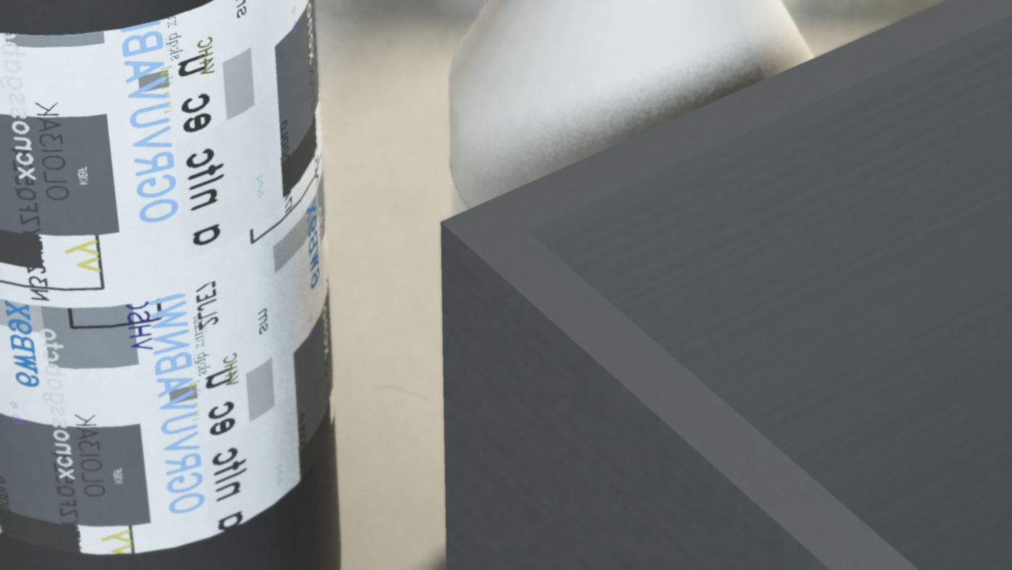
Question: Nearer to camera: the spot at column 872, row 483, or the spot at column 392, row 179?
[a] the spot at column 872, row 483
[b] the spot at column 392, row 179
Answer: a

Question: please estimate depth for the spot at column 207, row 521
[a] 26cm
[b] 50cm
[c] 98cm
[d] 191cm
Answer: b

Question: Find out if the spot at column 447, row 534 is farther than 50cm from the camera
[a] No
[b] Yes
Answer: a

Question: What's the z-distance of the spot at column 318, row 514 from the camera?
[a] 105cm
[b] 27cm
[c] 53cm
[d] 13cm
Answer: c

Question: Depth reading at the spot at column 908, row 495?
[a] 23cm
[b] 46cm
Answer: b

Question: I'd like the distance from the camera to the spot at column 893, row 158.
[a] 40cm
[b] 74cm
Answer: a

